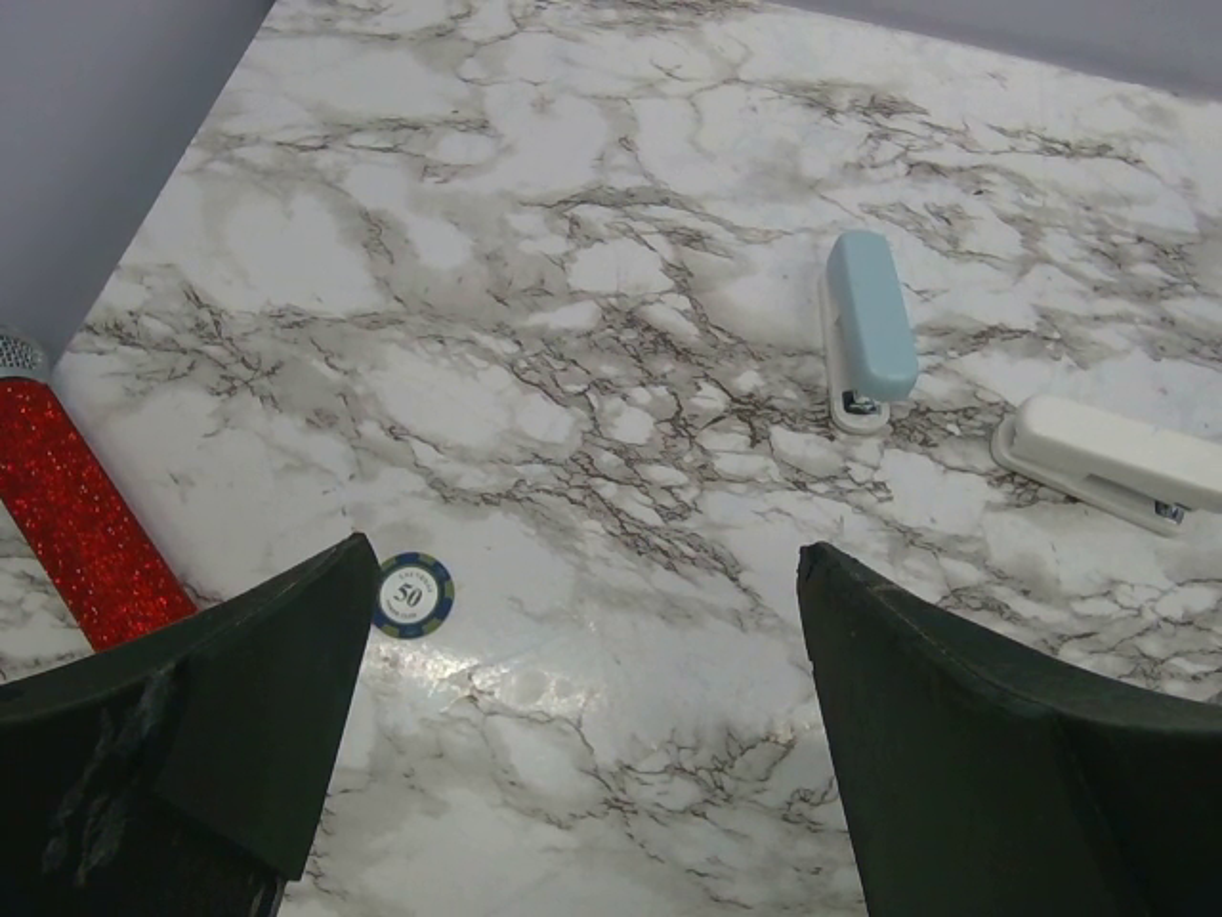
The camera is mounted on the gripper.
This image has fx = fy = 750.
Quick question, how long is the blue stapler @ x=867, y=333 (cm)? Number only.
=> 10.6
How much is the distance from the poker chip @ x=413, y=606 to the white stapler @ x=1142, y=472 (cm)? Number only.
=> 34.4
